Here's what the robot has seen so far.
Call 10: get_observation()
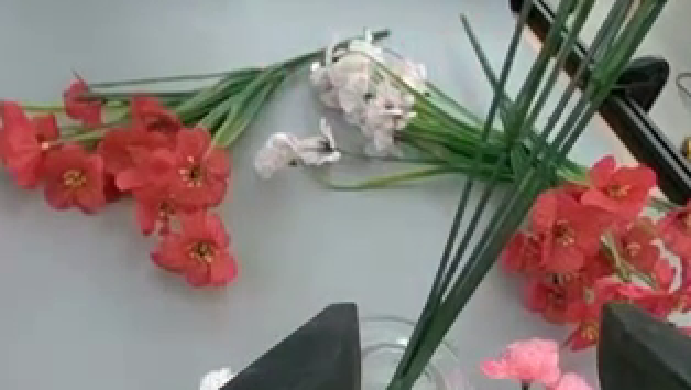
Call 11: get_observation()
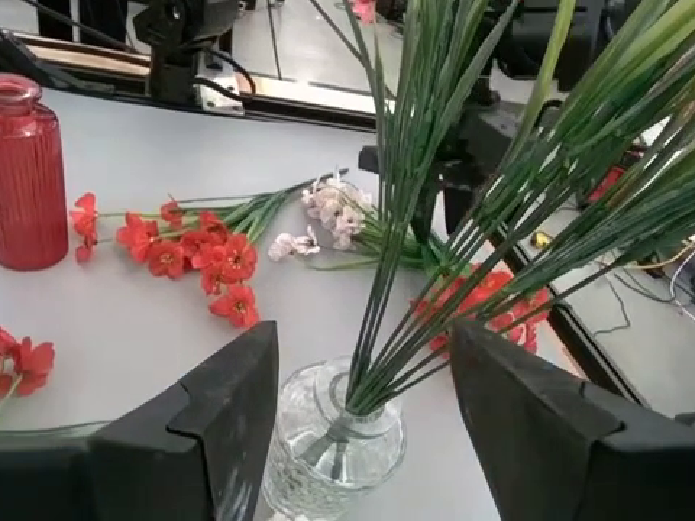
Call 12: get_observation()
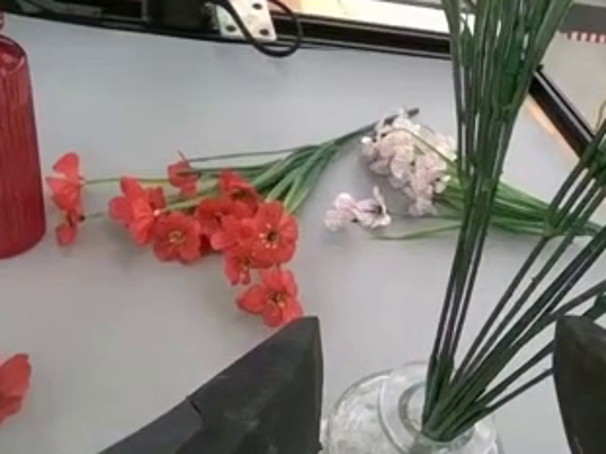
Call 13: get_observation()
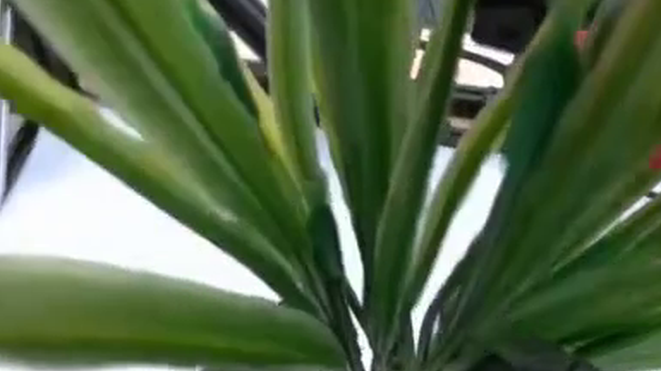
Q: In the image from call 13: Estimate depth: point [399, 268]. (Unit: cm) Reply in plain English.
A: It's about 9.0 cm away.
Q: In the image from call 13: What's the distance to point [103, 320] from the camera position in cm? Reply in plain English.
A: It's about 6.7 cm away.
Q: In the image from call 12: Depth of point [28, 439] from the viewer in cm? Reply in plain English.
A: Approximately 29.8 cm.
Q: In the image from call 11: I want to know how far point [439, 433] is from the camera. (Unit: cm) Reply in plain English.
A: Maybe 35.7 cm.
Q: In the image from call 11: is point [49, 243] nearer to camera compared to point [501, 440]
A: No
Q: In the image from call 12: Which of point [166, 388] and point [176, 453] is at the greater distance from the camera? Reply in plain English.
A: Point [166, 388] is deeper.
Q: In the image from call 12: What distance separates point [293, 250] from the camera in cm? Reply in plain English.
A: Roughly 38.1 cm from the viewpoint.
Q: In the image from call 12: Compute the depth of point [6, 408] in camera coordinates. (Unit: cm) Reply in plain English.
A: That's 29.6 cm.
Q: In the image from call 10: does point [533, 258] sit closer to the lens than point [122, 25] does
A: Yes
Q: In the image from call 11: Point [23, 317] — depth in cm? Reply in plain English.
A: It's about 30.5 cm away.
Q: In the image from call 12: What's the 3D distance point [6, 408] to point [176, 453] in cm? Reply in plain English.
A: About 26.9 cm.
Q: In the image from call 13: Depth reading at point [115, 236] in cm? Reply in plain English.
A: About 33.0 cm.
